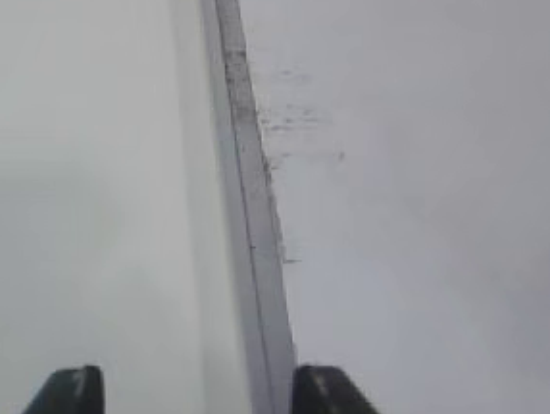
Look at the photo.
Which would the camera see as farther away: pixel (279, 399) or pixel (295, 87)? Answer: pixel (295, 87)
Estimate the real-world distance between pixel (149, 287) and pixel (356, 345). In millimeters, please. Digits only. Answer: 82
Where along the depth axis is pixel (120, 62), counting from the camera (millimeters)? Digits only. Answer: 445
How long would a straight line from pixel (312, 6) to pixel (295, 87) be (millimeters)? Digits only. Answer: 57
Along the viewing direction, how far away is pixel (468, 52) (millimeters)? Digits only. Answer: 449
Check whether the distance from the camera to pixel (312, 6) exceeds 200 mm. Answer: Yes.
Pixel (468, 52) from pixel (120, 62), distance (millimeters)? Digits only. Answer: 162
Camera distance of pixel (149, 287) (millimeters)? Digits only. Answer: 365
